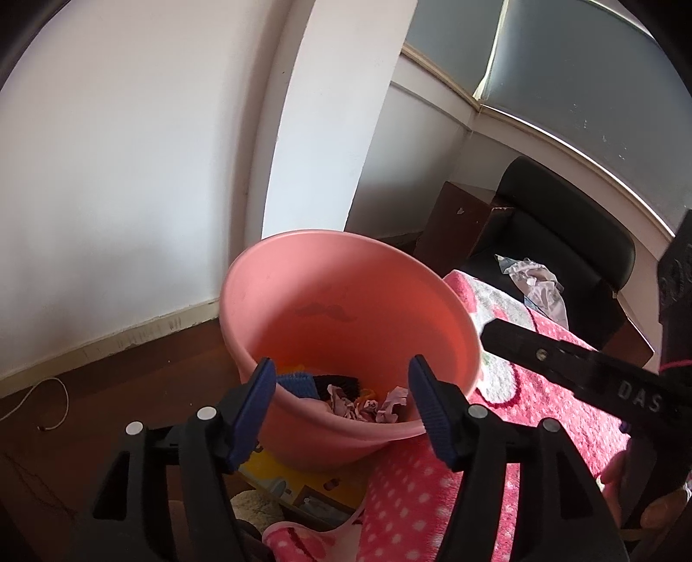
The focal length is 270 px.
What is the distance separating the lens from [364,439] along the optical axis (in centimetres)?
13.3

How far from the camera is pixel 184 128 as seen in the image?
15.91 inches

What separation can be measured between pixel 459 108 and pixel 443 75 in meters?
0.318

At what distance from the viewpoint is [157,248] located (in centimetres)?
53.3

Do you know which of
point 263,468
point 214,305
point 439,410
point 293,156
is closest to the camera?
point 439,410

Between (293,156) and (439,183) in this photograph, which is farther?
(439,183)

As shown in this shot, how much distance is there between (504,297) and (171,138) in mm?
684

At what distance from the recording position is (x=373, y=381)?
1.186 feet

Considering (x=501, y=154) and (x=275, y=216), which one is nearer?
(x=275, y=216)

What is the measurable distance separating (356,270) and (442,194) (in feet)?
2.001

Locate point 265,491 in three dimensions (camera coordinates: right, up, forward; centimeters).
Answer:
(-10.4, -25.9, 26.7)

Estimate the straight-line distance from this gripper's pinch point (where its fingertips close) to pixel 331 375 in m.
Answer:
0.269

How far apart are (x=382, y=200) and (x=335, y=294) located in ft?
3.231

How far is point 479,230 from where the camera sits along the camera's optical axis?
0.726 m

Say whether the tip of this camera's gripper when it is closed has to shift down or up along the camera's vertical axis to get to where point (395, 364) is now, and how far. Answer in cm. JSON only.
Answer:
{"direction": "down", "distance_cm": 5.5}

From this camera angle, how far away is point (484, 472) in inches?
1.99

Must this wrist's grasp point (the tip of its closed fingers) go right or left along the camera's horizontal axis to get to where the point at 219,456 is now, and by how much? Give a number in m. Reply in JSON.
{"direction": "left", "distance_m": 0.036}

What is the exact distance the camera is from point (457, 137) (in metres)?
1.227

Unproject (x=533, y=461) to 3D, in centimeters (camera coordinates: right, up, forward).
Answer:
(5.7, -5.1, 5.4)

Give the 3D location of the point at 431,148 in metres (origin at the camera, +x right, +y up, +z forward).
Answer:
(0.438, 0.738, 1.161)

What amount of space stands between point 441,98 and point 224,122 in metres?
0.976

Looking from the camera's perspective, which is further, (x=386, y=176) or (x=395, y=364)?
(x=386, y=176)

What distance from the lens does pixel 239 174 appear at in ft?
1.868

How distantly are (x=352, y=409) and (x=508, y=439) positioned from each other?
0.940 ft

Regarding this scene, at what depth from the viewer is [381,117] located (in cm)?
85.3

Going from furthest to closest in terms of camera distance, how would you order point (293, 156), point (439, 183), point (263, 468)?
point (439, 183)
point (293, 156)
point (263, 468)

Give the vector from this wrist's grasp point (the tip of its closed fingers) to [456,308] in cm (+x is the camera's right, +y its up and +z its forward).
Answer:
(11.4, 2.0, 12.7)
